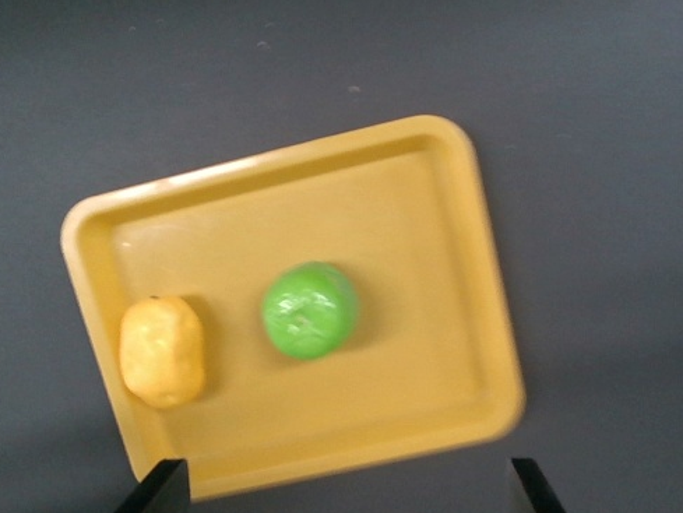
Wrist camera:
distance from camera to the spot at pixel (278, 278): 41.6 centimetres.
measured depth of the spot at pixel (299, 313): 39.4 centimetres.
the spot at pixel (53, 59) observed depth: 45.7 centimetres.
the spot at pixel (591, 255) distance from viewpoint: 43.8 centimetres.
